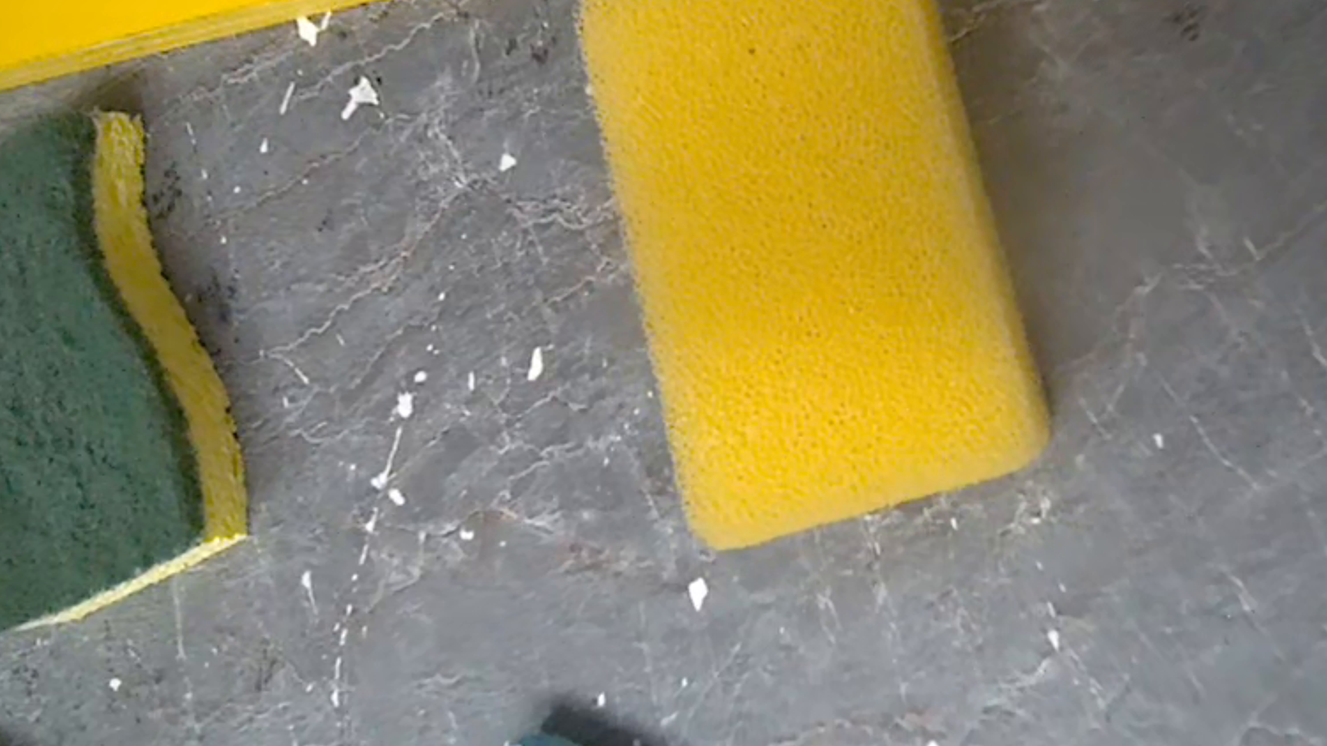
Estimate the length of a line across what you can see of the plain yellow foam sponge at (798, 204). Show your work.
Actual size ≈ 7.1 cm
Endpoints: (630, 250), (975, 157)
Apparent size = √((975 - 630)² + (250 - 157)²) = 357 px
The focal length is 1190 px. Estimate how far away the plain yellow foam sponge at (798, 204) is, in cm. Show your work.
Distance = focal length × actual size / apparent size = 1190 × 7.1 / 357 = 23.7 cm
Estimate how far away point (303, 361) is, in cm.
29.4
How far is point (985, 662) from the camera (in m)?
0.237
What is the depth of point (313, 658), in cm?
28.7
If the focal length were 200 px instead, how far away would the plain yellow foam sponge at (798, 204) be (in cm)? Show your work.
Distance = focal length × actual size / apparent size = 200 × 7.1 / 357 = 4.0 cm
